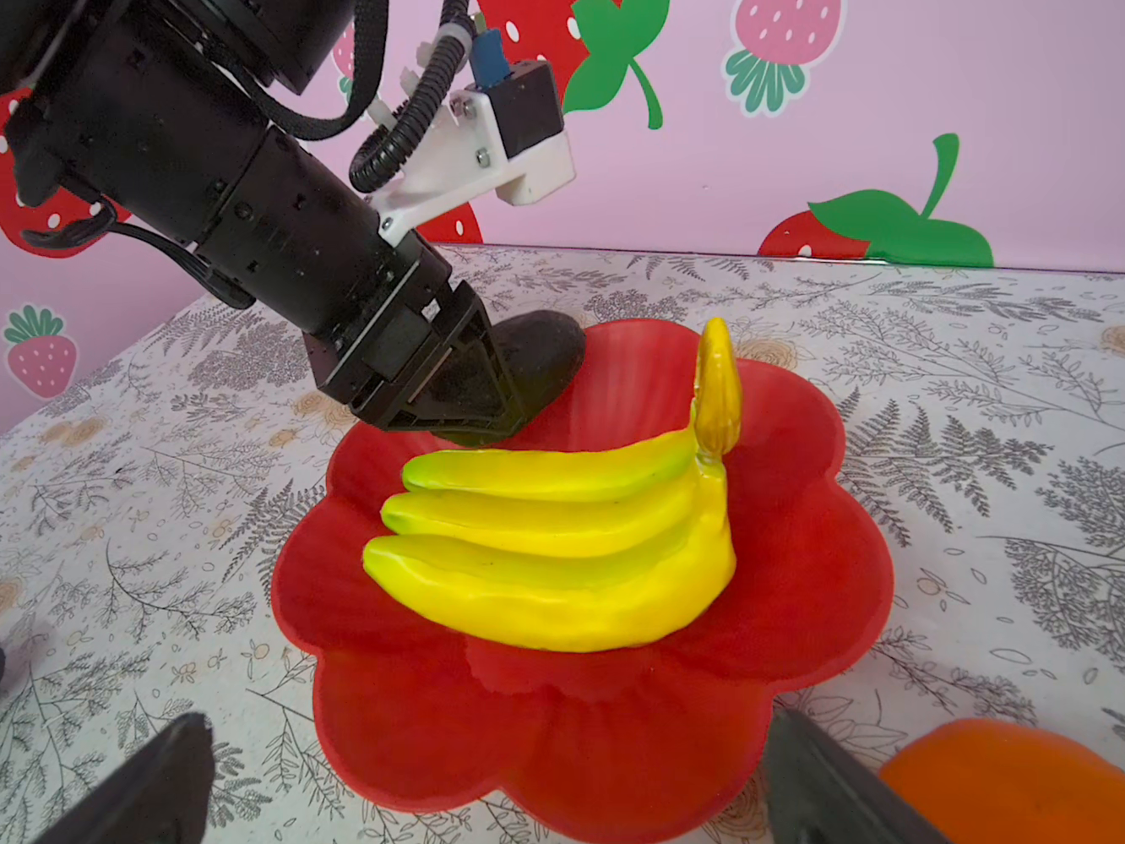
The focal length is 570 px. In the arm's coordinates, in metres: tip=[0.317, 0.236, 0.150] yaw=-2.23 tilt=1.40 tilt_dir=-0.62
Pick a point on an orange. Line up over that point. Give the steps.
Orange: pixel (1074, 834)
Spot straight below the gripper: below the picture
Error right in the picture ≈ 0.114 m
Error up in the picture ≈ 0.001 m
Picture right, in the arm's axes = (cos(yaw), sin(yaw)) = (cos(-2.23), sin(-2.23)) = (-0.612, -0.790)
Picture up, in the arm's axes = (-sin(yaw), cos(yaw)) = (0.790, -0.612)
Move = error right * picture right + error up * picture up = 0.114 * (-0.612, -0.790) + 0.001 * (0.790, -0.612) = (-0.069, -0.091) m
New position = tip + move = (0.317, 0.236) + (-0.069, -0.091) = (0.248, 0.145) m
Length of the move = sqrt((-0.069)^2 + (-0.091)^2) = 0.114 m
Lined up before moving (within 0.02 m)? 0.114 >= 0.02, so no
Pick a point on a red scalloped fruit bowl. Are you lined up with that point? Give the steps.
Red scalloped fruit bowl: pixel (565, 745)
Spot straight below the gripper: below the picture
Error right in the picture ≈ 0.002 m
Error up in the picture ≈ 0.050 m
Picture right, in the arm's axes = (cos(yaw), sin(yaw)) = (cos(-2.23), sin(-2.23)) = (-0.612, -0.790)
Picture up, in the arm's axes = (-sin(yaw), cos(yaw)) = (0.790, -0.612)
Move = error right * picture right + error up * picture up = 0.002 * (-0.612, -0.790) + 0.050 * (0.790, -0.612) = (0.038, -0.032) m
New position = tip + move = (0.317, 0.236) + (0.038, -0.032) = (0.355, 0.204) m
Length of the move = sqrt(0.038^2 + (-0.032)^2) = 0.050 m
Lined up (within 0.02 m)? 0.050 >= 0.02, so no
